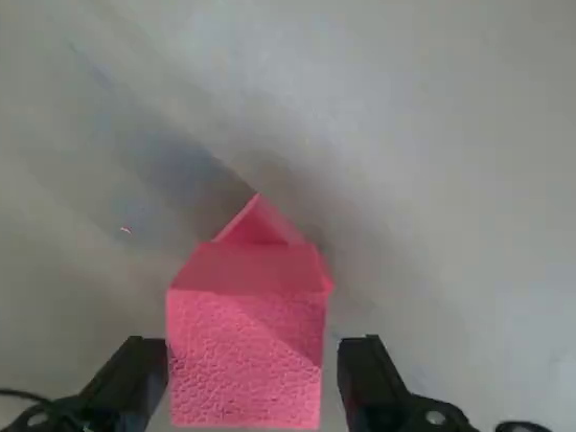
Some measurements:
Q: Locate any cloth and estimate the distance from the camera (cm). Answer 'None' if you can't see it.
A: None
Q: Point to a red block. Answer 'None' if you can't see it.
A: x=248, y=361
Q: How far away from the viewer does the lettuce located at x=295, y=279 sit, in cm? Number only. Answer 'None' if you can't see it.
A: None
